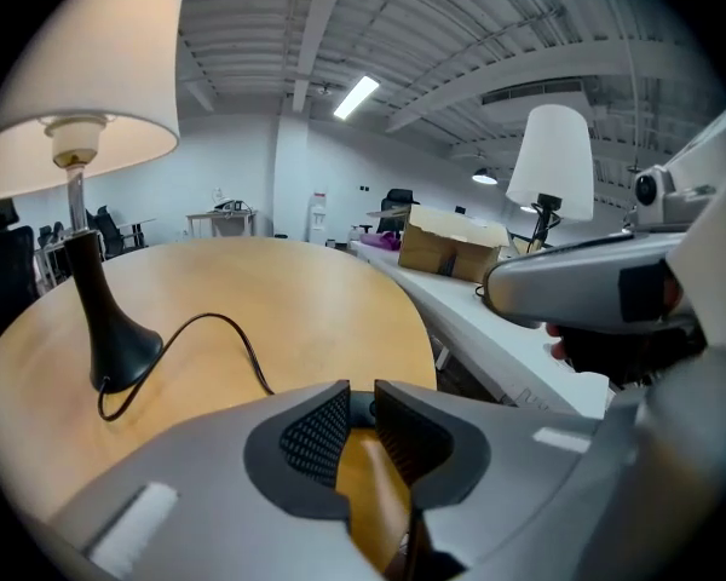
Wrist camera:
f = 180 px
**Question:** How far away from the viewer does the spot at column 397, row 340 sit?
**Answer:** About 0.22 meters.

**Question:** camera-to-spot at column 478, row 205 minus camera-to-spot at column 357, row 149?
**Answer:** About 1.44 meters.

**Question:** Distance of the spot at column 228, row 360 from the lens?
**Answer:** About 0.15 meters.

**Question:** What's the range from the camera to the spot at column 480, row 201?
**Answer:** About 4.67 meters.

**Question:** How far is the spot at column 436, row 180 from where the picture was taken?
**Answer:** About 4.05 meters.

**Question:** need distance the spot at column 436, row 180 to the spot at column 480, row 201
**Answer:** About 1.85 meters.

**Question:** Report the point-to-point distance between the spot at column 478, row 205 and the spot at column 357, row 149.
**Answer:** About 3.91 meters.

**Question:** How far apart are the spot at column 392, row 274 and the spot at column 397, row 340 in real space, point to point?
**Answer:** About 0.26 meters.

